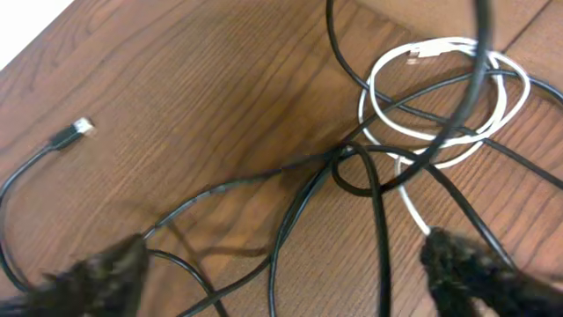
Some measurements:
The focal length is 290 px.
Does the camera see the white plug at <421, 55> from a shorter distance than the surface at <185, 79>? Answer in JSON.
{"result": true}
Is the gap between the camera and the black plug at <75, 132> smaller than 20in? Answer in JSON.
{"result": true}
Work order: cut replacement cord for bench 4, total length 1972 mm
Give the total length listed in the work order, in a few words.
1972 mm
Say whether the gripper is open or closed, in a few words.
It is open.
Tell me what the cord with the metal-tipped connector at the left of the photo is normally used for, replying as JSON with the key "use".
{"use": "connecting electronic devices to carry power or data"}
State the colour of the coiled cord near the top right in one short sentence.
The coiled cord is white.
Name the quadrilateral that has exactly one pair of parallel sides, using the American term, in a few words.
A trapezoid
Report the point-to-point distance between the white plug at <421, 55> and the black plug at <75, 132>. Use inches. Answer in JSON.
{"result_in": 13.1}
